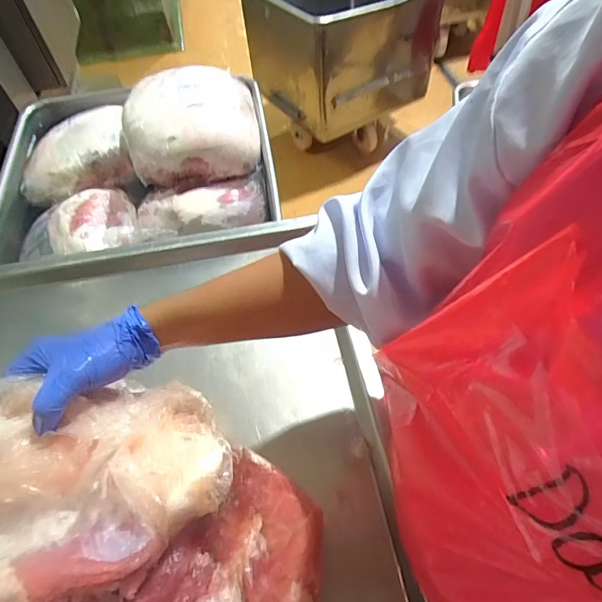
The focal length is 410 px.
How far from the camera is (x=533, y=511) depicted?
0.480 ft

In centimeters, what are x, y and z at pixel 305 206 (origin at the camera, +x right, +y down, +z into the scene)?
(2.1, -47.2, 206.7)

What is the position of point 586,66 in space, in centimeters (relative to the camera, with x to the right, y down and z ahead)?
(12.1, -9.9, 17.4)

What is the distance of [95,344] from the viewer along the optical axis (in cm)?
34.1

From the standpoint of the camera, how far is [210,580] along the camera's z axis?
29.8cm

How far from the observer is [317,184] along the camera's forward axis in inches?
85.12

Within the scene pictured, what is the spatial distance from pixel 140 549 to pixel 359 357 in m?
0.36

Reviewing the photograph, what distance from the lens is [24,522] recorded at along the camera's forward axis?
29.9 cm

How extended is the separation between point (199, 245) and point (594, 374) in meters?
0.65

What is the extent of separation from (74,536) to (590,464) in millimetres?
309

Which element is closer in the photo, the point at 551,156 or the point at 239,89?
the point at 551,156

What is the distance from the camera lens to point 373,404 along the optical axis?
55.1cm

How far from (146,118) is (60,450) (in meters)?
0.88

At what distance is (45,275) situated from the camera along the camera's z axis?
68.8 centimetres

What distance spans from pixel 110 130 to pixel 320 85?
3.611 ft

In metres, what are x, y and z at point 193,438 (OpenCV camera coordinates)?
(-0.087, 0.111, 0.334)

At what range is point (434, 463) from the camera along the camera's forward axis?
9.36 inches

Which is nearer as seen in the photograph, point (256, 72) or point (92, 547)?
point (92, 547)

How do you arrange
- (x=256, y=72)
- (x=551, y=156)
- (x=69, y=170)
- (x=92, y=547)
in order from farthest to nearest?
(x=256, y=72) > (x=69, y=170) > (x=92, y=547) > (x=551, y=156)

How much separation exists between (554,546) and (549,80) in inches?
7.70

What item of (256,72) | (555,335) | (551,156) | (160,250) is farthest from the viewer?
(256,72)

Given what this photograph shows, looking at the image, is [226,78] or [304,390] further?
[226,78]

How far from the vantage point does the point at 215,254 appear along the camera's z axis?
2.326 ft
